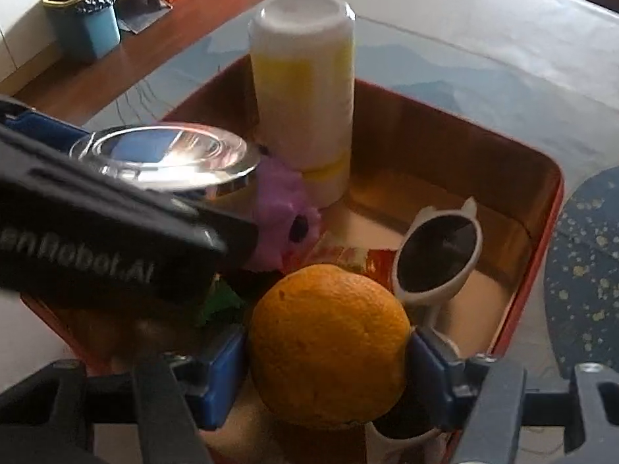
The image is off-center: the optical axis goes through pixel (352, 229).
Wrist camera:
Estimate the offset from the camera to the yellow white-capped bottle in inches, expressed along x right, y down, z forward.
(-0.5, -2.9, 7.2)
